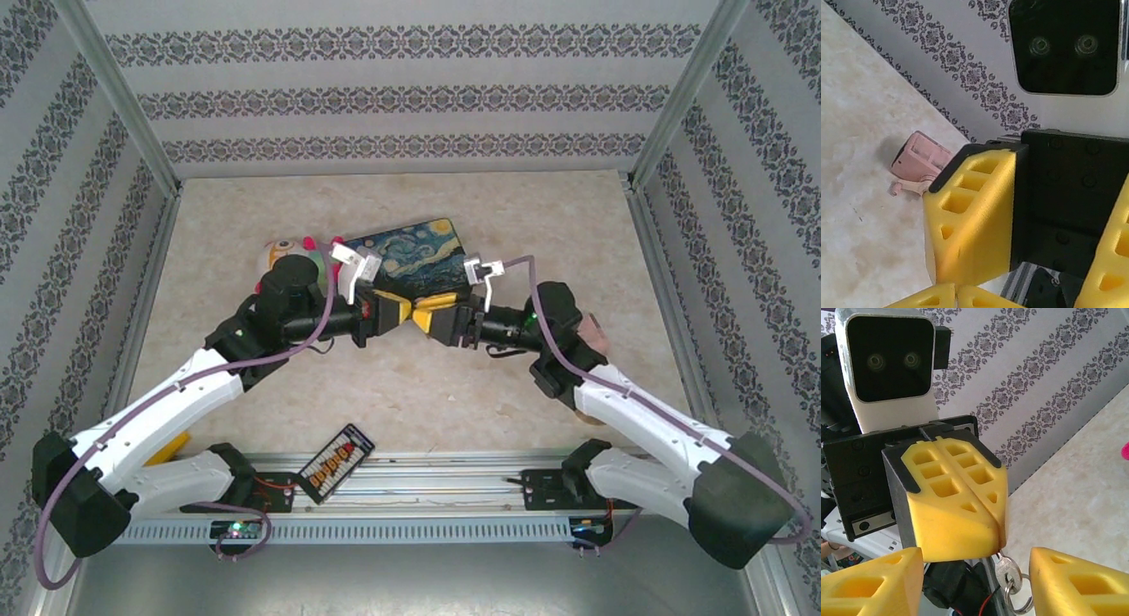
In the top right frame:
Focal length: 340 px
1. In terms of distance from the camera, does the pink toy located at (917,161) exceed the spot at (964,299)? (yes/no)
yes
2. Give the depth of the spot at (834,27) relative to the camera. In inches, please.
26.2 in
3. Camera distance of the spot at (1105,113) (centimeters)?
15.7 cm
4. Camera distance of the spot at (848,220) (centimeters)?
41.4 cm
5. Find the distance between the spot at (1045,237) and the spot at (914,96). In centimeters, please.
55.7 cm
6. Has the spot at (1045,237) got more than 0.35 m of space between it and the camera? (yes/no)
no
